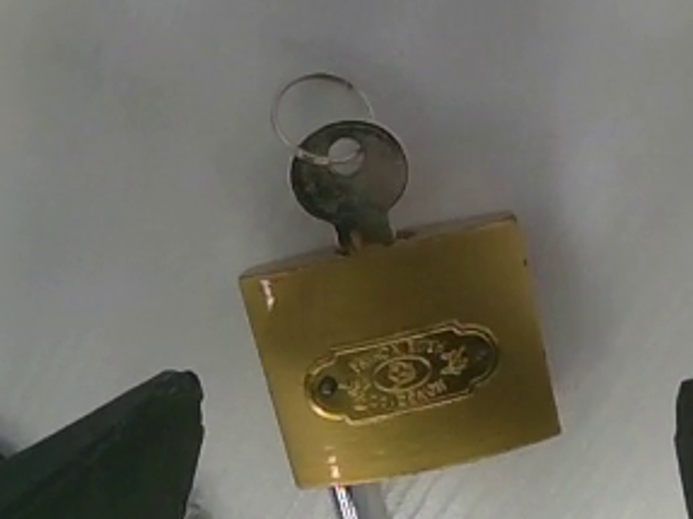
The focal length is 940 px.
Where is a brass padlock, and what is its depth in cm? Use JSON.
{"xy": [399, 341], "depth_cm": 15.3}
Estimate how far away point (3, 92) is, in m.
0.163
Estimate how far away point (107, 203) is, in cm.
16.6
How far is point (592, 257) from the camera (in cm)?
16.8
